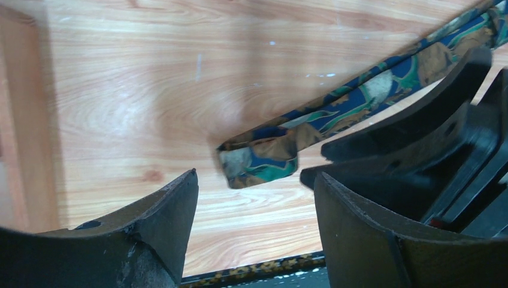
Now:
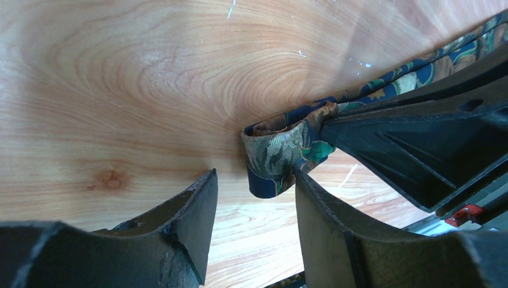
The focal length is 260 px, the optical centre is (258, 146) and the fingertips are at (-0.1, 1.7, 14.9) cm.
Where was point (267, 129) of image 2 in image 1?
[237, 142]
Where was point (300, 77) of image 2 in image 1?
[262, 99]
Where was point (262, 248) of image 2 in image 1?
[270, 223]
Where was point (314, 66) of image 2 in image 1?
[273, 89]
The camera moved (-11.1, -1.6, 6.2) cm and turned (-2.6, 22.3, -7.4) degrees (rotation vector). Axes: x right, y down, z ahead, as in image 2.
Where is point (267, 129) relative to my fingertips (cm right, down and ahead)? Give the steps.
Match in image 1: (237, 142)
Lens distortion: small
Without the rotation = (237, 142) rotated by (2.6, -22.3, 7.4) degrees = (128, 119)
Parallax in x = 128 − 267 = -139 px
Pixels from centre = 128 − 258 = -130 px
Depth = (focal length × move right − pixels from centre × move ahead) / parallax = (260 × (-11.1) − (-130) × 6.2) / (-139) = (-2886 − (-806)) / (-139) = -2080 / (-139) = 15.0 cm
Right of the camera = (x − centre x) × depth / focal length = (267 − 258) × 15.0 / 260 = 0.5 cm
Down from the camera = (y − centre y) × depth / focal length = (129 − 146) × 15.0 / 260 = -1.0 cm
Offset = (right, down, depth) − fingertips = (0.5, -1.0, 15.0) − (-0.1, 1.7, 14.9) = (0.6, -2.7, 0.1) cm
Would the fingertips close on that exact spot? no
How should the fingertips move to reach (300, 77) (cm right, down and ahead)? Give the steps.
Match in image 1: (262, 99)
Lens distortion: small
Without the rotation = (262, 99) rotated by (2.6, -22.3, 7.4) degrees = (163, 77)
Parallax in x = 163 − 300 = -137 px
Pixels from centre = 163 − 258 = -95 px
Depth = (focal length × move right − pixels from centre × move ahead) / parallax = (260 × (-11.1) − (-95) × 6.2) / (-137) = (-2886 − (-589)) / (-137) = -2297 / (-137) = 16.8 cm
Right of the camera = (x − centre x) × depth / focal length = (300 − 258) × 16.8 / 260 = 2.7 cm
Down from the camera = (y − centre y) × depth / focal length = (77 − 146) × 16.8 / 260 = -4.5 cm
Offset = (right, down, depth) − fingertips = (2.7, -4.5, 16.8) − (-0.1, 1.7, 14.9) = (2.8, -6.2, 1.9) cm
Would the fingertips close on that exact spot? no
